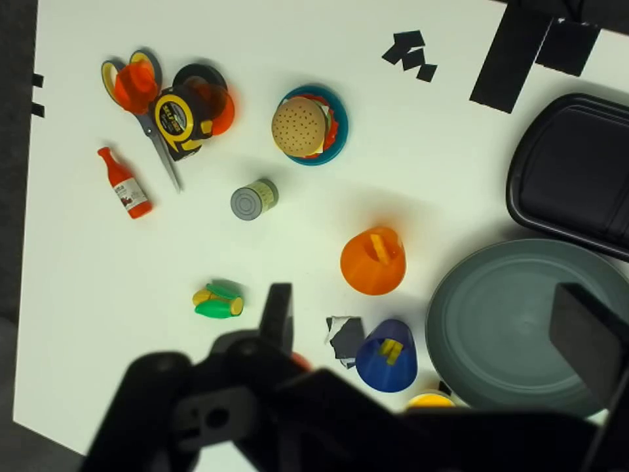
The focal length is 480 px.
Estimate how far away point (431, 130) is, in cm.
58.3
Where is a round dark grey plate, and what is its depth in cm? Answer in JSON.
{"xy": [496, 314], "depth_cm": 62.3}
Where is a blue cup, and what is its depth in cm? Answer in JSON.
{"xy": [387, 371], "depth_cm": 63.2}
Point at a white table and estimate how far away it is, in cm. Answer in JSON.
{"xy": [154, 262], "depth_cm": 74.4}
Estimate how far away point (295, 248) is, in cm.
67.4
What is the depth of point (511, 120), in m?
0.556
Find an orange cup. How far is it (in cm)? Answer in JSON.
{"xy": [371, 262], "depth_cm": 63.6}
